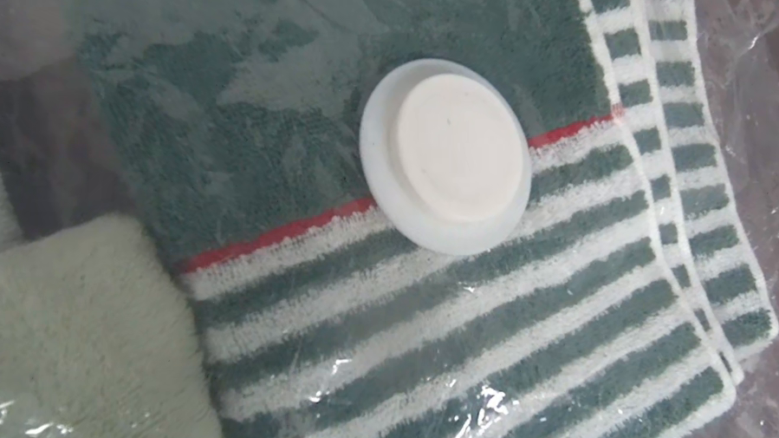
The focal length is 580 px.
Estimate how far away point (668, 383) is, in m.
0.18
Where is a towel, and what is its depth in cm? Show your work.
Location: (428, 390)
Edge pixels: (168, 264), (613, 107)
Apparent size = √((613 − 168)² + (264 − 107)²) = 472 px
Real size ≈ 13.6 cm
Distance from the camera = focal length × real size ÷ apparent size = 580 × 13.6 ÷ 472 = 16.7 cm
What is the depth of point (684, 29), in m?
0.22
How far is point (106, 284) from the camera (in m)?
0.14
